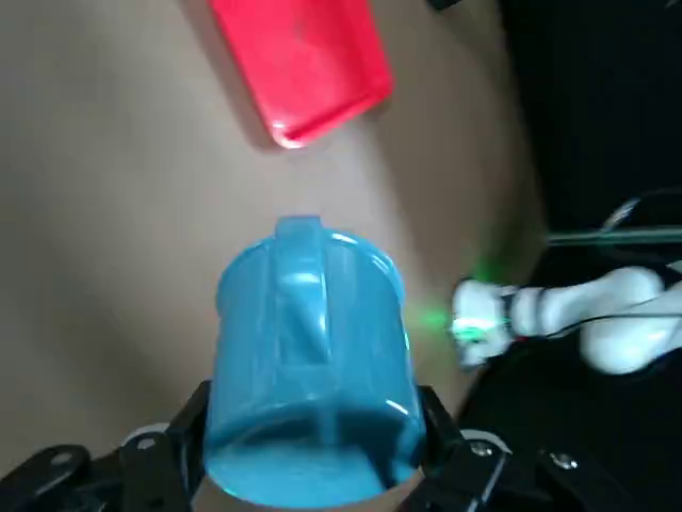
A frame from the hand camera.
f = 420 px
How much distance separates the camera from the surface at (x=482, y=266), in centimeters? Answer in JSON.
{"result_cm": 113.5}
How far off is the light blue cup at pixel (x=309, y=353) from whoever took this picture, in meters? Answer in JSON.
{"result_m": 0.111}
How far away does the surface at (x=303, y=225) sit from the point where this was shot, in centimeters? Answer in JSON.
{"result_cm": 13.1}
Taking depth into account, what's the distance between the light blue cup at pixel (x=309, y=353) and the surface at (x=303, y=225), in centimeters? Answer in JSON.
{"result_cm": 4.1}
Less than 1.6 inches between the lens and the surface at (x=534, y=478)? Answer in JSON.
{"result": false}
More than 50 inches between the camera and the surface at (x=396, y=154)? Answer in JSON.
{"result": false}
